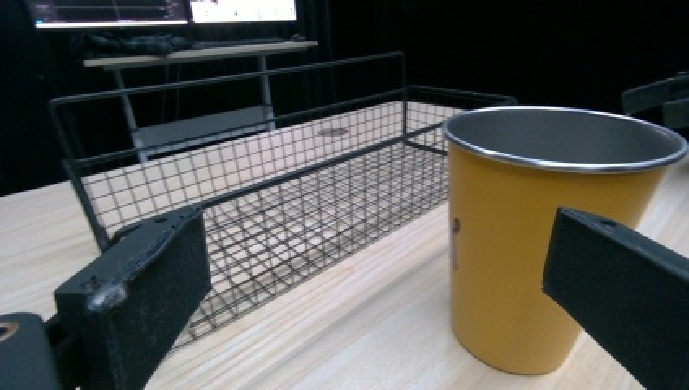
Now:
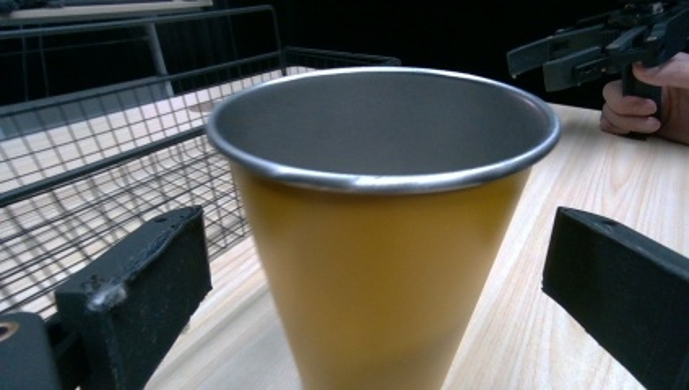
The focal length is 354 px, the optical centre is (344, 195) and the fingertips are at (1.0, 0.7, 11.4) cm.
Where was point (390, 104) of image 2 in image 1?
[541, 133]
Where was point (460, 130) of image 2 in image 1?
[599, 152]
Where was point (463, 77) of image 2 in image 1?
[603, 114]
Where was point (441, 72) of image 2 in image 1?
[583, 110]
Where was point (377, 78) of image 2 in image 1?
[532, 114]
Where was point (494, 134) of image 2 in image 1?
[632, 154]
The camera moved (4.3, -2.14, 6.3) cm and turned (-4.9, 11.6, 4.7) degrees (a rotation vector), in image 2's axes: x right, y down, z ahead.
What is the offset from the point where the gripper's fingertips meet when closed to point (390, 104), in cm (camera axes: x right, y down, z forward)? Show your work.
Match in image 1: (541, 133)
Lens distortion: small
Corrected for the turn = (541, 133) rotated by (4.9, -11.6, -4.7) degrees = (452, 96)
Disparity in x = 452 − 390 = 62 px
Pixels from centre = 452 − 344 = 108 px
Depth = (focal length × move right − pixels from centre × move ahead) ÷ disparity = (354 × 4.3 − 108 × 6.3) ÷ 62 = (1522.2 − 680.4) ÷ 62 = 841.8 ÷ 62 = 13.6 cm
Right of the camera = (x − centre x) × depth ÷ focal length = (390 − 344) × 13.6 ÷ 354 = 1.8 cm
Down from the camera = (y − centre y) × depth ÷ focal length = (104 − 195) × 13.6 ÷ 354 = -3.5 cm
Offset = (right, down, depth) − fingertips = (1.8, -3.5, 13.6) − (1.0, 0.7, 11.4) = (0.8, -4.2, 2.2) cm
Between the fingers? no
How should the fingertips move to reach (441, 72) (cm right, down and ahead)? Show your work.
Match in image 1: (583, 110)
Lens distortion: too large to triangulate
Depth ≈ 12.0 cm
Right of the camera = (x − centre x) × depth ÷ focal length = (441 − 344) × 12.0 ÷ 354 = 3.3 cm
Down from the camera = (y − centre y) × depth ÷ focal length = (72 − 195) × 12.0 ÷ 354 = -4.2 cm
Offset = (right, down, depth) − fingertips = (3.3, -4.2, 12.0) − (1.0, 0.7, 11.4) = (2.3, -4.9, 0.6) cm
Between the fingers? no
